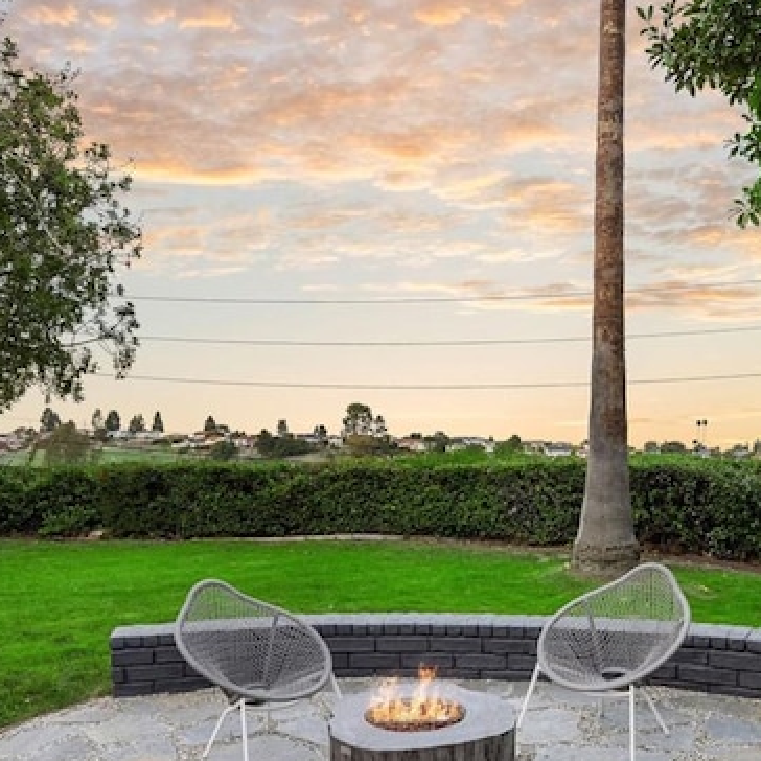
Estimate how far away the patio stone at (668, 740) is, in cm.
430.1
